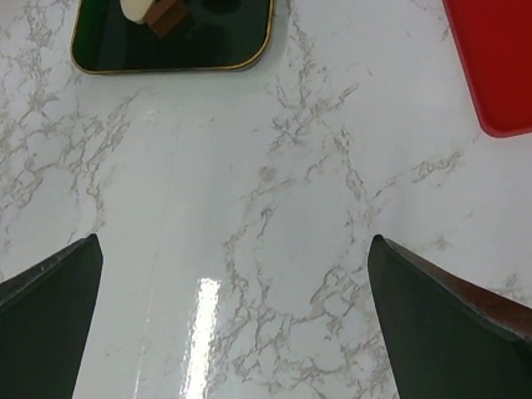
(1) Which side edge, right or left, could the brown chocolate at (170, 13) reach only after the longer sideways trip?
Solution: right
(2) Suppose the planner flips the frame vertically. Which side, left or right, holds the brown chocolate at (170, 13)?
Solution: left
